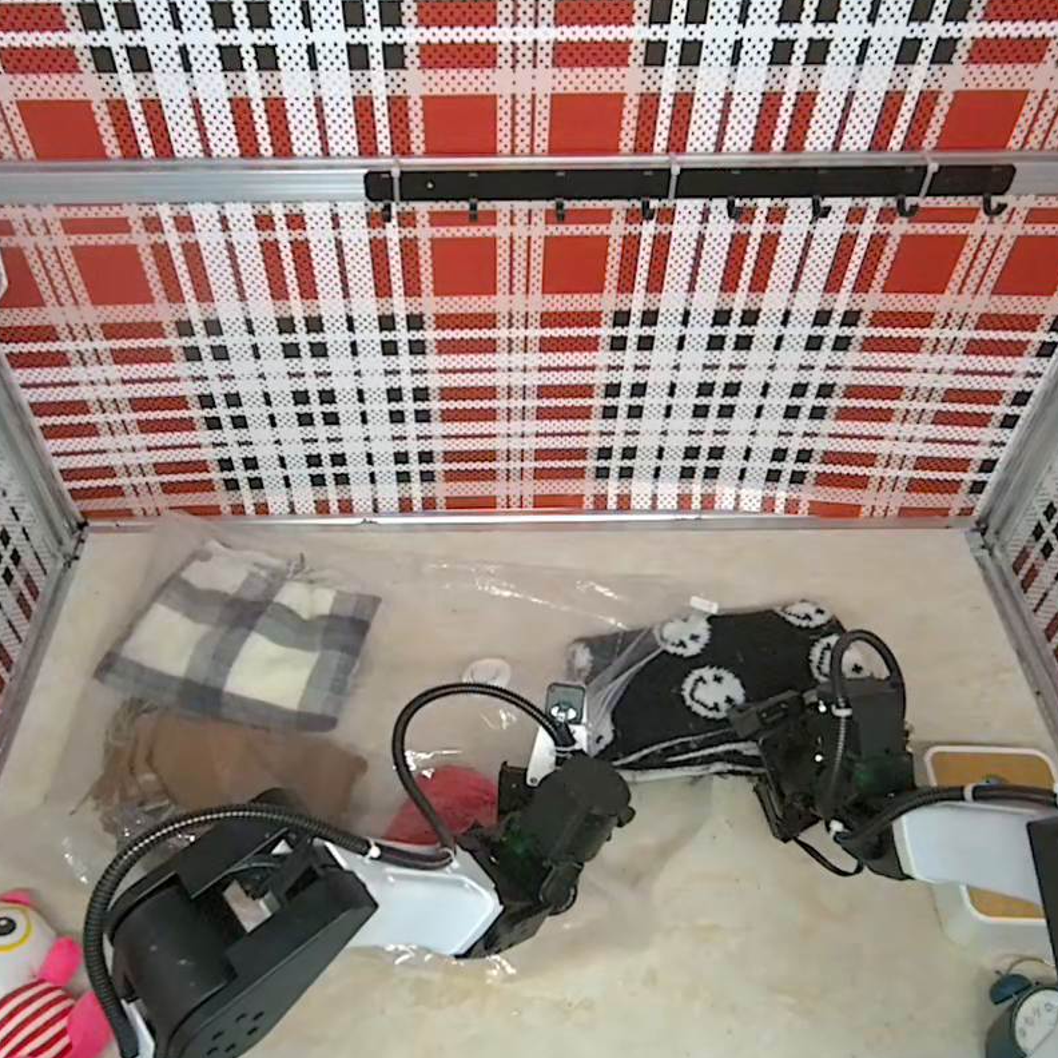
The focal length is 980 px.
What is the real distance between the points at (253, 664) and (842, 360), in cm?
73.9
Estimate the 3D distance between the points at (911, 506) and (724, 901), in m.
0.618
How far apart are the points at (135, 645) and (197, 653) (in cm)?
7.9
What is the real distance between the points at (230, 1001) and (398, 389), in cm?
80.3
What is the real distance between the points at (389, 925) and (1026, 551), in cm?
100.5
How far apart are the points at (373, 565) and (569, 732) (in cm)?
44.3
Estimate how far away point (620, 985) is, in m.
0.874
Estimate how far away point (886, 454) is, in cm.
121.3
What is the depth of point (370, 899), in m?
0.523
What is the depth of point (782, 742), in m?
0.885
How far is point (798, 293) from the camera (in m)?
1.041
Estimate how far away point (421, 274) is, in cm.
102.0
